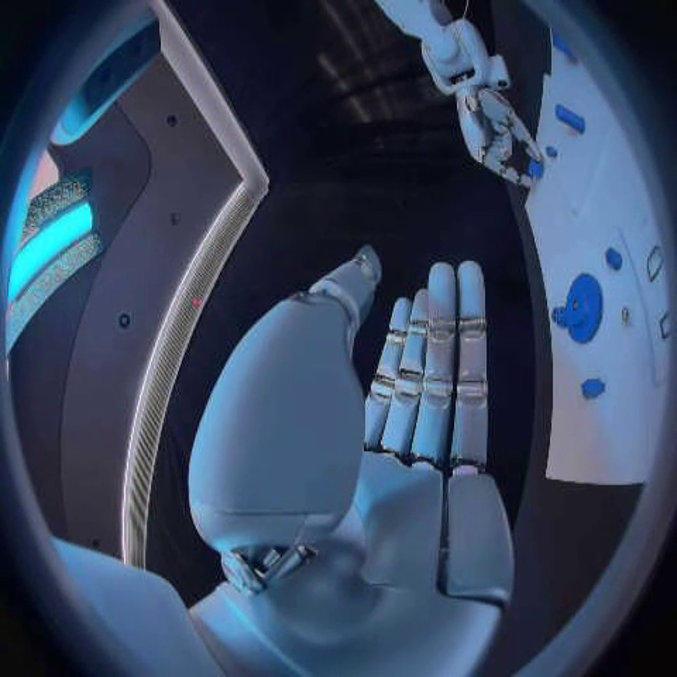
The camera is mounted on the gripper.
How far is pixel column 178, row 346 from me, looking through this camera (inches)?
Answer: 42.5 inches
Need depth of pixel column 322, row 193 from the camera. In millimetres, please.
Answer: 1089 millimetres
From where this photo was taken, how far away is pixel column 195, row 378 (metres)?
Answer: 0.986 metres
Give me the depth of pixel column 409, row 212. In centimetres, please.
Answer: 80.6 centimetres
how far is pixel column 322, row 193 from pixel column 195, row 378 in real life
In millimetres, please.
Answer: 1243 millimetres
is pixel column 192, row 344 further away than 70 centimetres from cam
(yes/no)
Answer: Yes
